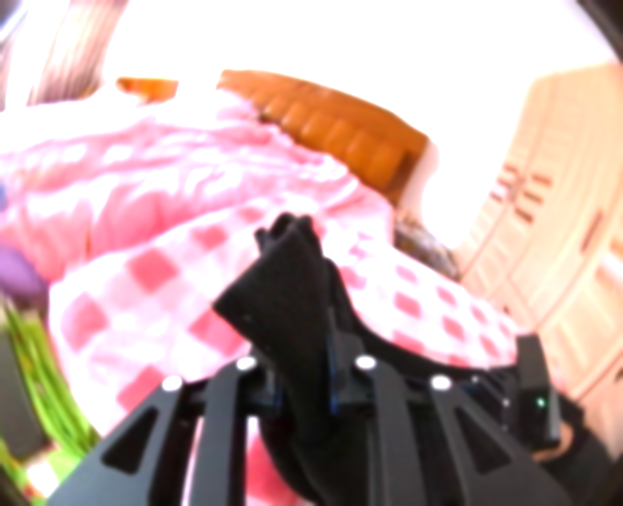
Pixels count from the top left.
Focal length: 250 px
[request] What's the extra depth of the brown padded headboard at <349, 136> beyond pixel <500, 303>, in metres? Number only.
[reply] 0.60
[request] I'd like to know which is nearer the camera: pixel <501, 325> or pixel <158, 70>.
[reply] pixel <501, 325>
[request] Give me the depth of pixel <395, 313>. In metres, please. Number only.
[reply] 0.39
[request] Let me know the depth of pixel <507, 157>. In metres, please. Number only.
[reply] 1.30
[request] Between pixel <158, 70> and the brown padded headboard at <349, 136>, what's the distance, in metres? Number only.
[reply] 2.44
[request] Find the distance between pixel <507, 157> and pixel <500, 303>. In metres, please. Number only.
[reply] 1.15
